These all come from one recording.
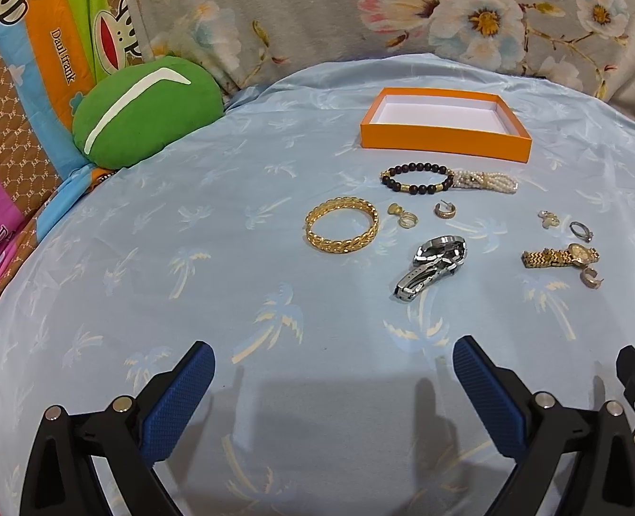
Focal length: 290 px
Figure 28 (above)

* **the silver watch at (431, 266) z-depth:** 170 mm.
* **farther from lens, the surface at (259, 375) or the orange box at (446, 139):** The orange box at (446, 139).
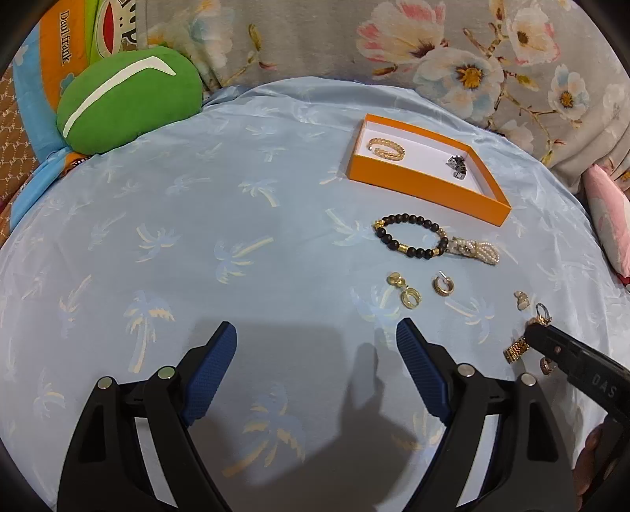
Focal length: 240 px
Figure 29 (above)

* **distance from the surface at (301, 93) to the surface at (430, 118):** 263 mm.
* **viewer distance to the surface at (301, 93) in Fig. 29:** 411 mm.
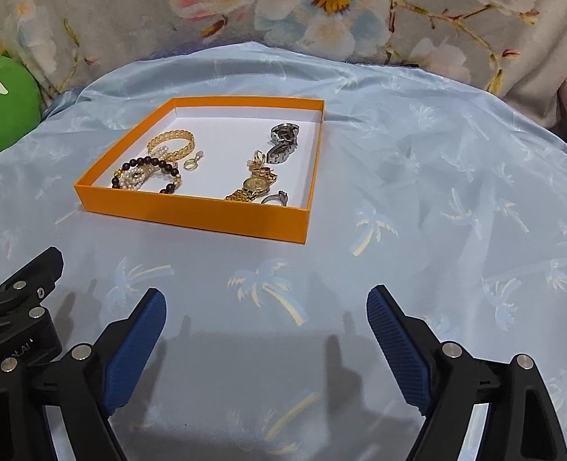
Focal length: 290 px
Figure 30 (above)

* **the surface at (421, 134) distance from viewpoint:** 302 mm.
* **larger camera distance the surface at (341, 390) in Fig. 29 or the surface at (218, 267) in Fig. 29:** The surface at (218, 267) in Fig. 29.
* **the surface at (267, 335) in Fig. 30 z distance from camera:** 152 mm.
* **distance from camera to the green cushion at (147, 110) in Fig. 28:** 471 mm.
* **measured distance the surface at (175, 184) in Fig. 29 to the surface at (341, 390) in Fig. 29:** 257 mm.
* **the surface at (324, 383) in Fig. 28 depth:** 137 mm.
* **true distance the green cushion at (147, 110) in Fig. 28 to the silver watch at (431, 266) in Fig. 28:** 604 mm.
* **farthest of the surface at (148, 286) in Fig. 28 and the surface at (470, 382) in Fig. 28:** The surface at (148, 286) in Fig. 28.
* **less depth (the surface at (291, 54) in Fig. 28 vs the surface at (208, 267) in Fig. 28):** The surface at (208, 267) in Fig. 28.
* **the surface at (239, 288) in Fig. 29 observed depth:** 153 mm.
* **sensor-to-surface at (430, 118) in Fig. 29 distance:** 381 mm.
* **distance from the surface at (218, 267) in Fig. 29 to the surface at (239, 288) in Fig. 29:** 25 mm.
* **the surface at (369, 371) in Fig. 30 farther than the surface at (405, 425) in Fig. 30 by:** 25 mm.
